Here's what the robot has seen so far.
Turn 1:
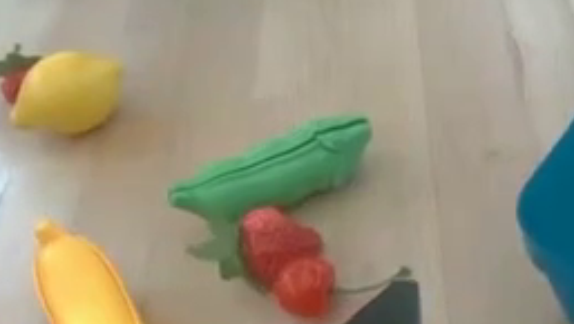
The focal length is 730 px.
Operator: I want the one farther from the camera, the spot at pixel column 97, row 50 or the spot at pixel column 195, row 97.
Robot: spot at pixel column 97, row 50
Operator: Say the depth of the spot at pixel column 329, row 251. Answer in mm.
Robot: 329
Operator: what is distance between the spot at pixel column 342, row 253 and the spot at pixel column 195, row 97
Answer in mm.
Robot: 153
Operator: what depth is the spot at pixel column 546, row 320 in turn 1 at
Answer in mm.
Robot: 268
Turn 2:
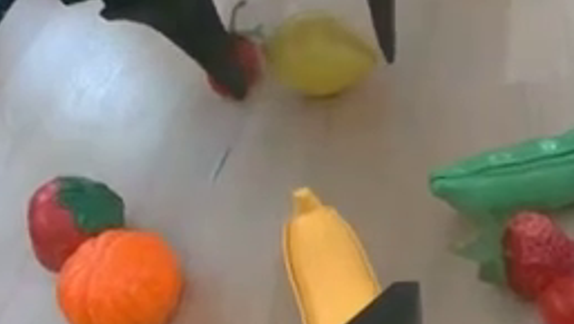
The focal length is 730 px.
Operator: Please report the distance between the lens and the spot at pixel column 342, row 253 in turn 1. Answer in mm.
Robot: 325
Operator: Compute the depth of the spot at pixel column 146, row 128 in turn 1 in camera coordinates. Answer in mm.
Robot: 432
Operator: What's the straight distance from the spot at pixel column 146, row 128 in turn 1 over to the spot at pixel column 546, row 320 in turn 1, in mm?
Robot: 253
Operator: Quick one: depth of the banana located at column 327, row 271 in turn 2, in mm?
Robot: 287
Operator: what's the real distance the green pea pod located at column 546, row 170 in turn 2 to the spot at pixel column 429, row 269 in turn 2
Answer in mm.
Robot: 65
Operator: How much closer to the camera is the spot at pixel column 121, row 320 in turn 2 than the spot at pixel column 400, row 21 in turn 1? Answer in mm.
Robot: 92
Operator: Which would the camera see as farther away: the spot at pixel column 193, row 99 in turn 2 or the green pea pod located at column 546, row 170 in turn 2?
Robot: spot at pixel column 193, row 99 in turn 2
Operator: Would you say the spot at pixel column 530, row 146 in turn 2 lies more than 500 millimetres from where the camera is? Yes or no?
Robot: No.
